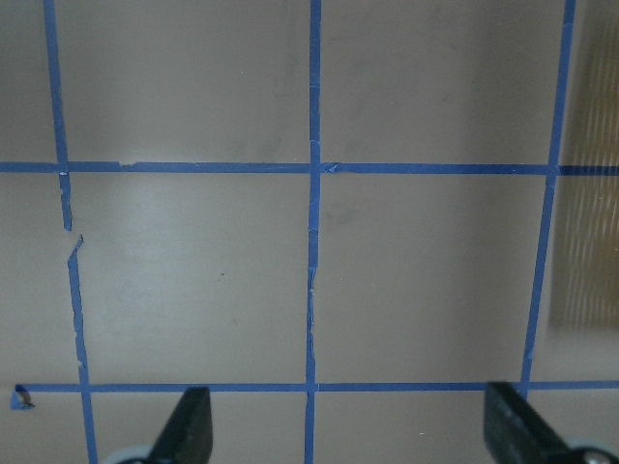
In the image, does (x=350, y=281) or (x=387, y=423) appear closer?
(x=350, y=281)

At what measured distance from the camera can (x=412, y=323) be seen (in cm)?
47.6

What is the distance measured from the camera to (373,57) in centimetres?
41.6

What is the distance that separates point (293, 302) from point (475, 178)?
223mm

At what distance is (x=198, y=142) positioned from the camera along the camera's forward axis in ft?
1.41

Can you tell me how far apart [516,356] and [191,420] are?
452mm

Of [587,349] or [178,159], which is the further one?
[587,349]

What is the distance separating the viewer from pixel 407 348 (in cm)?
48.2

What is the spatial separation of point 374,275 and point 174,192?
8.57 inches

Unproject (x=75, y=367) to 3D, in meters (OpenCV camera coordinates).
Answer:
(-0.256, 0.149, 0.477)

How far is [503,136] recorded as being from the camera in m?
0.43

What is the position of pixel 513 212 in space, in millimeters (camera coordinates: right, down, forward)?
(200, -17, 452)

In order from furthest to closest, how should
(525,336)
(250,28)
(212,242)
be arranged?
1. (525,336)
2. (212,242)
3. (250,28)

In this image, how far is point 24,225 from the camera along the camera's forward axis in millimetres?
443

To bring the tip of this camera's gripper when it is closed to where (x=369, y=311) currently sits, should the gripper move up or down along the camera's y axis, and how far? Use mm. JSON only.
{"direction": "down", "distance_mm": 27}

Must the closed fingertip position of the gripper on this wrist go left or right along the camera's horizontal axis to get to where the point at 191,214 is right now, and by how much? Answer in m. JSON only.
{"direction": "left", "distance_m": 0.133}

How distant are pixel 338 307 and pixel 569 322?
24.9 cm

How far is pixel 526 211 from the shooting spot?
1.483ft

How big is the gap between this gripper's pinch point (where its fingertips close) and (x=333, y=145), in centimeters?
30.8

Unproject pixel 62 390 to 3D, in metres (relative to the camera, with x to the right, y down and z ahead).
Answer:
(-0.274, 0.175, 0.482)

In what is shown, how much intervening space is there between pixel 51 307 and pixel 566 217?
1.763ft

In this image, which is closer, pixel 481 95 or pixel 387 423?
pixel 481 95

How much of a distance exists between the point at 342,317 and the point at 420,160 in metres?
0.18

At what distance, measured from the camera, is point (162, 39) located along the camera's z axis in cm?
40.8

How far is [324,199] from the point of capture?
1.457ft

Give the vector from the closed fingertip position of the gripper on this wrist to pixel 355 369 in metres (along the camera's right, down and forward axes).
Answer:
(0.033, 0.093, 0.326)

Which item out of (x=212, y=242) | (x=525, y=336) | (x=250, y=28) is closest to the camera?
(x=250, y=28)
